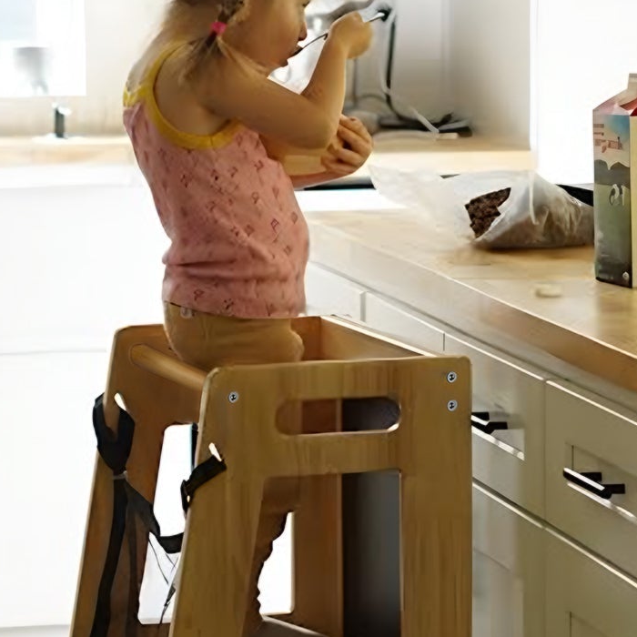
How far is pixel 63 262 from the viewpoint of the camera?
4.17 m

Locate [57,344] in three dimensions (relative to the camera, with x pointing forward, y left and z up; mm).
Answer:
(4191, 493, -49)

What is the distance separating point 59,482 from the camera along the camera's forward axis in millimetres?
4220

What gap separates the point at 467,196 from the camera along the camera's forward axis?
9.23 ft

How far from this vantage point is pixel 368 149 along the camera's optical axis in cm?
255

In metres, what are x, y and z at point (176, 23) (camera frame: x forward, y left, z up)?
(2.40, 0.15, 0.32)

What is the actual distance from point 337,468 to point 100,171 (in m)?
2.12

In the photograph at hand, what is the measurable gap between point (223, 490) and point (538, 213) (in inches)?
29.0

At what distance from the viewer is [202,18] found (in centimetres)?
239

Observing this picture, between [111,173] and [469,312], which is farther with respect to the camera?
[111,173]

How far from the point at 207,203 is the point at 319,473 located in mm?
385

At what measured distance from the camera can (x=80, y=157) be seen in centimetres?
419

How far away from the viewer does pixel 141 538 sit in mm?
2466

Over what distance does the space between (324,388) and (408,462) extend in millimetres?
137

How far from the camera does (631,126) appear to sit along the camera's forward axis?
2266 mm

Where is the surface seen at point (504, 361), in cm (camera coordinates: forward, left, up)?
(237, -20, -5)

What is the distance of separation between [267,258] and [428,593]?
0.42m

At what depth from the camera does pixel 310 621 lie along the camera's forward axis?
2.71 m

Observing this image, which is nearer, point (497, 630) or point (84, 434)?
point (497, 630)

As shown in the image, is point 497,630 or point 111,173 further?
point 111,173

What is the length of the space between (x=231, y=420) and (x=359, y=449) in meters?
0.15

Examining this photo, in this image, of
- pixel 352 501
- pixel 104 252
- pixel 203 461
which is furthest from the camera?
pixel 104 252

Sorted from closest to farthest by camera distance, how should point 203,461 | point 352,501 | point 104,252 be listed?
point 203,461 → point 352,501 → point 104,252
